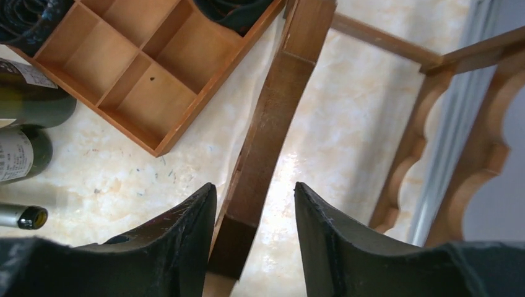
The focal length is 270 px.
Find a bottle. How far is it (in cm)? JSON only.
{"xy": [37, 104], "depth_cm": 28.7}
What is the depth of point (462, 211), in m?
0.253
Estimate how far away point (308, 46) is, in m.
0.113
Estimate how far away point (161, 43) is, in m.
0.340
